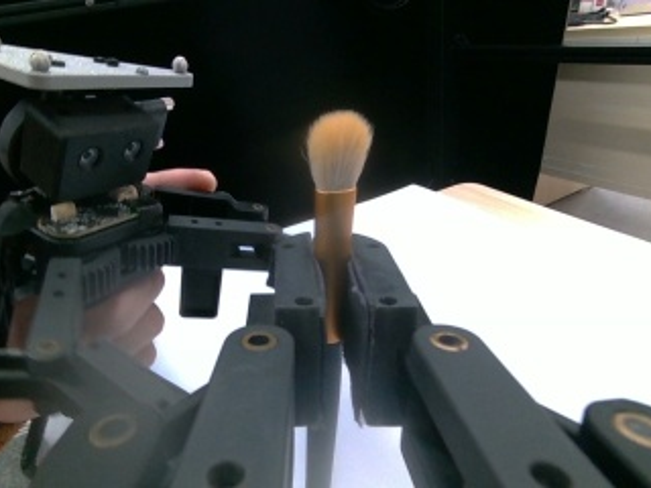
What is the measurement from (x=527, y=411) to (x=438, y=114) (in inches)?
60.68

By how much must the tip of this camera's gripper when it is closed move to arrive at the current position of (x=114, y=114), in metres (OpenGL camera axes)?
(-0.082, 0.057, -0.055)

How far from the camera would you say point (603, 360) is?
327 mm

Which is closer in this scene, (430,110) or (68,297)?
(68,297)

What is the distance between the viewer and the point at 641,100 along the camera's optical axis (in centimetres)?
135.7

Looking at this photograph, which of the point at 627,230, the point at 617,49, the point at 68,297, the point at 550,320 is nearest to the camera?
the point at 68,297

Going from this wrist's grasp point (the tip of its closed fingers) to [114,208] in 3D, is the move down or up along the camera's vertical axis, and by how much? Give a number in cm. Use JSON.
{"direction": "up", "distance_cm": 2.1}

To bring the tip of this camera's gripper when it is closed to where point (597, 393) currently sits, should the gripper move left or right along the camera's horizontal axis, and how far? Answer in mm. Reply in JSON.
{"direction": "right", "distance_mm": 178}

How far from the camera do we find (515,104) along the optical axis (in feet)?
4.218

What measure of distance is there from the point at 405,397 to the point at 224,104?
1197mm

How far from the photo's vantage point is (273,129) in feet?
4.145

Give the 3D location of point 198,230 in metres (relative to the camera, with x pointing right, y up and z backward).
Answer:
(-0.054, 0.006, -0.184)

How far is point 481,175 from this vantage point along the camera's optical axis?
1.475 metres

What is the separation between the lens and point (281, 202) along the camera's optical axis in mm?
1370

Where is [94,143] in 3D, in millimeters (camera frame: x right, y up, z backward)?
(-86, 37, -157)

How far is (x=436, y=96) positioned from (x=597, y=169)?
1.933 feet

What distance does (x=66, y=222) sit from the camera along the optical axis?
0.516 ft

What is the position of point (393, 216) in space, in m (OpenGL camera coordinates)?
(0.084, 0.035, -0.566)

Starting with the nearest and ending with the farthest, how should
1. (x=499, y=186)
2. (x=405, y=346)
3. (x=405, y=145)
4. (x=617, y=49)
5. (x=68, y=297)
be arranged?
(x=405, y=346)
(x=68, y=297)
(x=617, y=49)
(x=499, y=186)
(x=405, y=145)

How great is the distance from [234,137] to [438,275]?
91.4 centimetres

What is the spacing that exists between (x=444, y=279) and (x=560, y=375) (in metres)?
0.139

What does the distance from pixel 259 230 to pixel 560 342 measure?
0.881ft

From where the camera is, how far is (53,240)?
0.483 ft

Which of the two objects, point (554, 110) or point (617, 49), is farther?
point (554, 110)

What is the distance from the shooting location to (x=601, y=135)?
1.486 meters

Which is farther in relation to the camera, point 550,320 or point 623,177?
point 623,177

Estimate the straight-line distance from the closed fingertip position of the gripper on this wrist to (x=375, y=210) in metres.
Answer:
0.483
